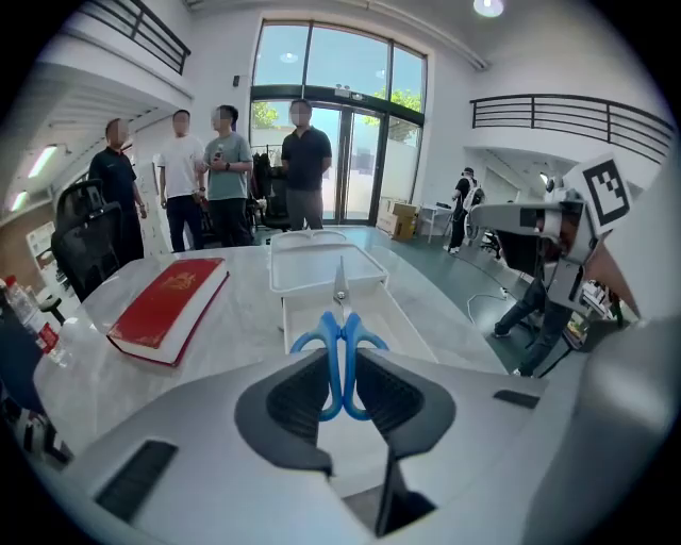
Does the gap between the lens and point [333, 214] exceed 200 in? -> no
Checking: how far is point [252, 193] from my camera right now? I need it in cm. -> 219.3 cm
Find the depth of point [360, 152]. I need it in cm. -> 275.1 cm
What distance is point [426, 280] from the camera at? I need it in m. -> 0.429 m
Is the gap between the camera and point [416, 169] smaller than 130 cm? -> no
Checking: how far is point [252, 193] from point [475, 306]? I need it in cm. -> 340.2 cm
